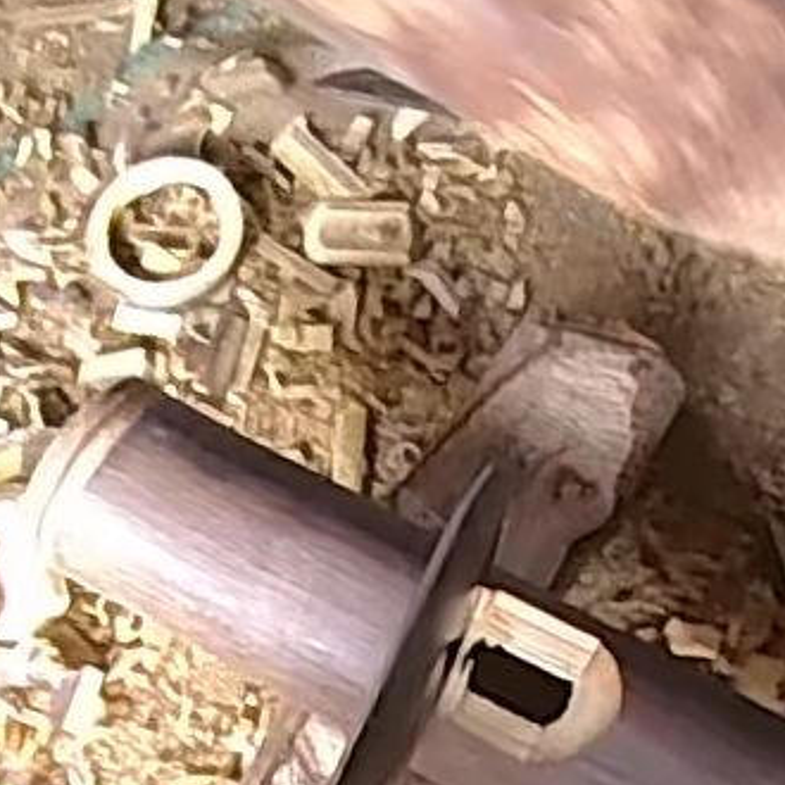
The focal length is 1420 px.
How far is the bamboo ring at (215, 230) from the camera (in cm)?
64.5
